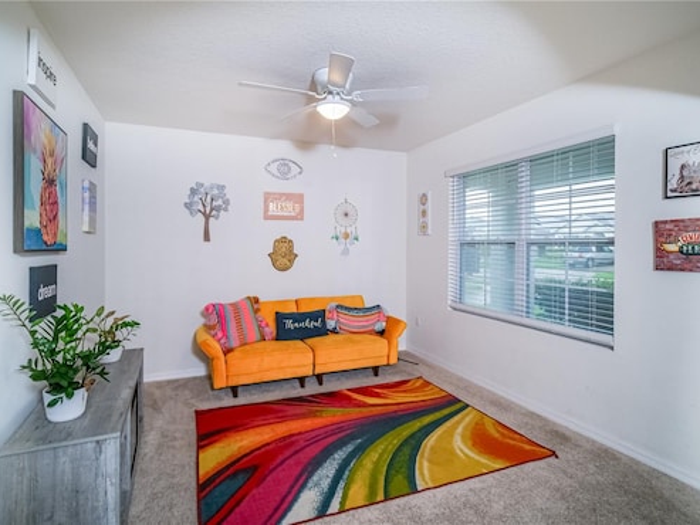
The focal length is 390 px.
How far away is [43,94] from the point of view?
2.11 m

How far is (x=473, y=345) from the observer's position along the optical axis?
3.87 meters

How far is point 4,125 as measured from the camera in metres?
1.67

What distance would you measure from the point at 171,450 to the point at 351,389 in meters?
1.59

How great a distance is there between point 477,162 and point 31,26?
11.0 ft

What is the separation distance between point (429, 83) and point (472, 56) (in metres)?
0.44

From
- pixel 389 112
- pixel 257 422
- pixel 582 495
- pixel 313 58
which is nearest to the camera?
pixel 582 495

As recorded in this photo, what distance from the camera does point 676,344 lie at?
2.27 metres

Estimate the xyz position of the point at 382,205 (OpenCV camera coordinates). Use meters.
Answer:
(0.42, -0.73, 4.95)

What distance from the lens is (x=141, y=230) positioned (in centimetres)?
396

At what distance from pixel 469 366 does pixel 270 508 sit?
8.17ft

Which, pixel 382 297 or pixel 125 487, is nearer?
pixel 125 487

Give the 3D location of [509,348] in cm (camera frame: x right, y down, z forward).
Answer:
(142, 76, 343)

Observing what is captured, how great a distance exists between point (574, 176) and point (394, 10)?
6.03 feet

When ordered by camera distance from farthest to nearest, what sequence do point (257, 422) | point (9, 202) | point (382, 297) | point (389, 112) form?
point (382, 297)
point (389, 112)
point (257, 422)
point (9, 202)

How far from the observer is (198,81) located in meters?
2.90

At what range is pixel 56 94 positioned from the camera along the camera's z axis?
235 centimetres

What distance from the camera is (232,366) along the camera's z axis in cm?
339

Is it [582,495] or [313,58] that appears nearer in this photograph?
[582,495]

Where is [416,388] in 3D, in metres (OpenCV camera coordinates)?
(0.64, 1.19, 3.67)

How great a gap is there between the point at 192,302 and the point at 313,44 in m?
2.89

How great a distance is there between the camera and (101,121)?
12.1 feet

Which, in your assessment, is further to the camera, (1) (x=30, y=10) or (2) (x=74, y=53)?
(2) (x=74, y=53)
